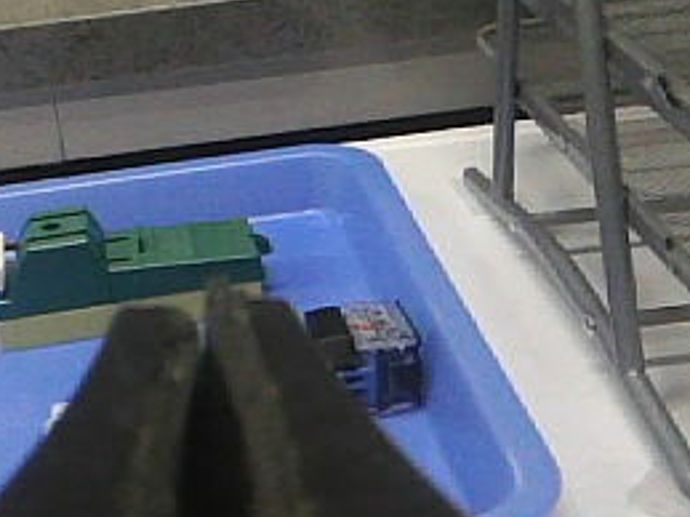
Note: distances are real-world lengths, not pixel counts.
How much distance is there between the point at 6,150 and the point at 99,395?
0.670 metres

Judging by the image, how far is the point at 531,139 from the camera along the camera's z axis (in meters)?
0.713

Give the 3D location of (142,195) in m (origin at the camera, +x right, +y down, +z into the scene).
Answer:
(-0.103, -0.031, 0.663)

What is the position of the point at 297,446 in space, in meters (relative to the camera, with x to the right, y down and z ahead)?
(-0.003, 0.013, 0.092)

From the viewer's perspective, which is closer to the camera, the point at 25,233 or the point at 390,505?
the point at 390,505

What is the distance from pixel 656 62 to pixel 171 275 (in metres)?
0.228

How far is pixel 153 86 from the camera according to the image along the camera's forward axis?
738 millimetres

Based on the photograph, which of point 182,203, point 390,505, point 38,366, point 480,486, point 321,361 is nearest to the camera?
point 390,505

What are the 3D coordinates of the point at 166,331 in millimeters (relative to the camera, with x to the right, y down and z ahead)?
(-15, 6, 113)

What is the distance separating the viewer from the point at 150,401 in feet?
0.330

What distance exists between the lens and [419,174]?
2.352 ft

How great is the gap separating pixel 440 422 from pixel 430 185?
23.0cm

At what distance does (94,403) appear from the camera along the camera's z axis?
10.1 cm

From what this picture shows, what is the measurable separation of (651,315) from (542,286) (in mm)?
72

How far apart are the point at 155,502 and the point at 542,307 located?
0.503 metres

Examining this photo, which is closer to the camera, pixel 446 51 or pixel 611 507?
pixel 611 507

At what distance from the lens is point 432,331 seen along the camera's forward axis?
1.691 feet

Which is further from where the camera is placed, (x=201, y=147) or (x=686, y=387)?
(x=201, y=147)

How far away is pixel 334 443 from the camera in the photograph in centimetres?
9.3

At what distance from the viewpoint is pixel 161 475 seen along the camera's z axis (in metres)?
0.091

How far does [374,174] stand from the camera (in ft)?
2.129

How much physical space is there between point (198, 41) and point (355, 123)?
10.8 cm

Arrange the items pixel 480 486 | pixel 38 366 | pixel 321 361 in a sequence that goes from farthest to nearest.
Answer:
pixel 38 366
pixel 480 486
pixel 321 361
